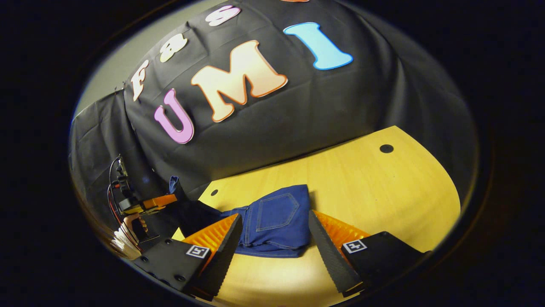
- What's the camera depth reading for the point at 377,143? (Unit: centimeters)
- 43.5 cm
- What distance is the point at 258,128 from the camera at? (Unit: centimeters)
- 56.3 cm
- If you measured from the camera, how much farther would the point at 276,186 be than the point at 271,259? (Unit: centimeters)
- 27.3 cm
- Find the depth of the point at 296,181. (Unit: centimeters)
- 50.0 cm
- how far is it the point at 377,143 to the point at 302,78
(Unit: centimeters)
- 41.0 cm
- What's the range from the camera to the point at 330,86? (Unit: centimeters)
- 42.3 cm
